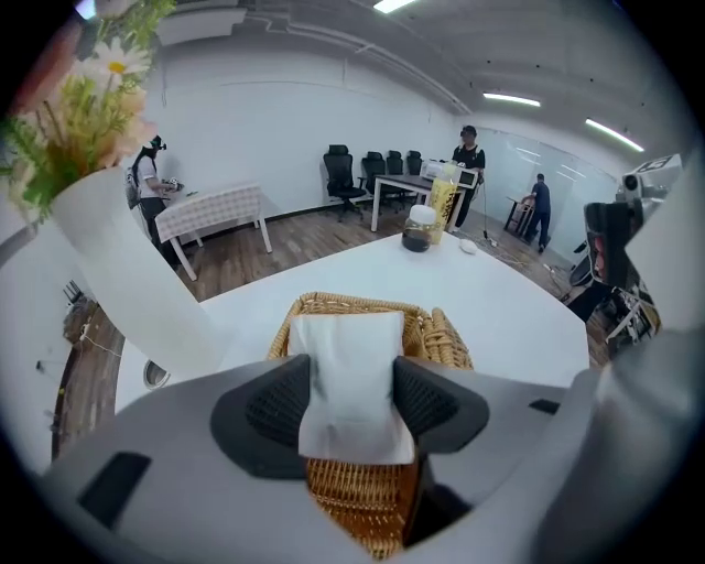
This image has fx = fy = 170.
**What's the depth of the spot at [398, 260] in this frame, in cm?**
37.4 cm

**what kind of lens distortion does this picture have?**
strong fisheye distortion

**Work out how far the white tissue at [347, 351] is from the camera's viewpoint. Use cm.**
9.8 cm

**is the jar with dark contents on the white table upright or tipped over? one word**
upright

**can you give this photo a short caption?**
gripper holding a white packet over a wicker basket

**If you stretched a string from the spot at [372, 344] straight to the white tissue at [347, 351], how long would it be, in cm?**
1.6 cm

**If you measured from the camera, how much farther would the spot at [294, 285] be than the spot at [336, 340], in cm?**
20.1 cm

